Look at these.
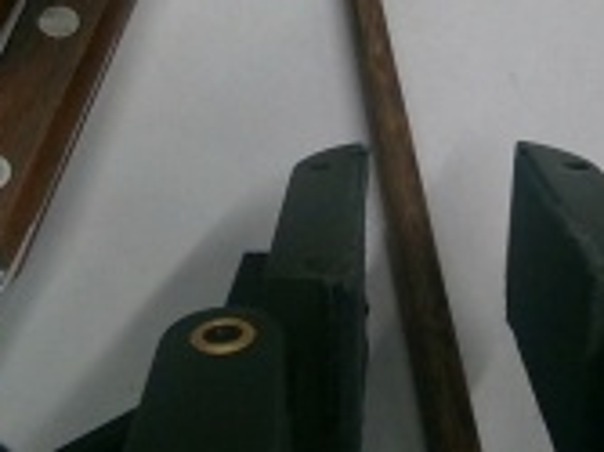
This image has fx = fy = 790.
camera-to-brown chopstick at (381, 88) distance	132 millimeters
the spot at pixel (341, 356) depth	76 millimeters
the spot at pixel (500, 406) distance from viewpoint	113 millimeters
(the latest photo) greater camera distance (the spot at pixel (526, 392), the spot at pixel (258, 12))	the spot at pixel (258, 12)
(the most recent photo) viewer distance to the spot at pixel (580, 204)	81 millimeters
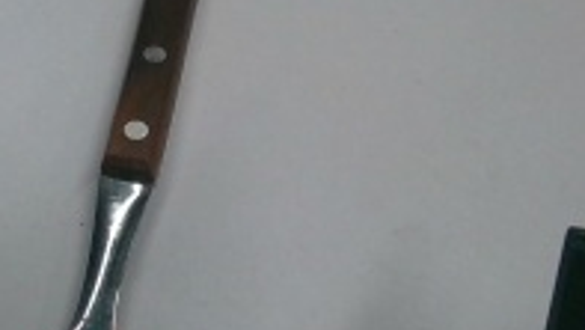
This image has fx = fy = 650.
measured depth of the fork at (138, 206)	144 millimeters
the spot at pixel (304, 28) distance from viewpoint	202 millimeters
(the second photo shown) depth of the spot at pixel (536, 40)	221 millimeters
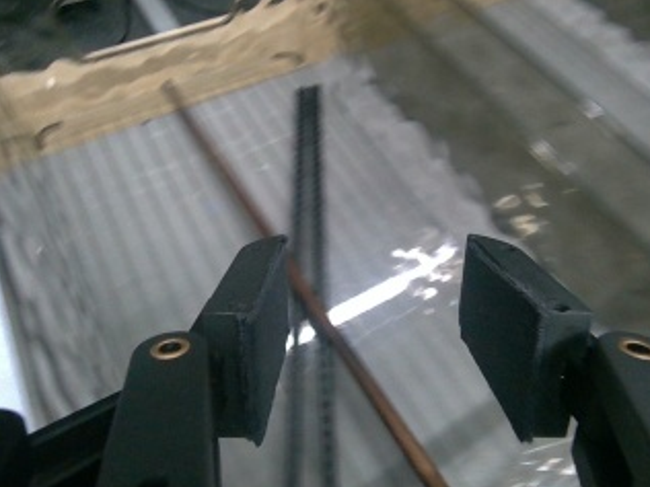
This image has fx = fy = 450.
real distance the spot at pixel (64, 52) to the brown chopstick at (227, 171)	90 millimeters
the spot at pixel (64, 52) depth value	207 millimeters
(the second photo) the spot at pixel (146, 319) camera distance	131 millimeters
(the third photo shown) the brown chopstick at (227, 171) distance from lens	221 millimeters
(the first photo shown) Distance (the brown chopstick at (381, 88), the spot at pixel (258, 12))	26 millimeters
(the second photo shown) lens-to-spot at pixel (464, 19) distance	221 millimeters
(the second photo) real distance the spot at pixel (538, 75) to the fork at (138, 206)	131 millimeters
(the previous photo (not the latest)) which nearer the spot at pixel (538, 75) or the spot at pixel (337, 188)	the spot at pixel (337, 188)
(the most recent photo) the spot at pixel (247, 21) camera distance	238 millimeters
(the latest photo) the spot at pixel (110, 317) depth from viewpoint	182 millimeters
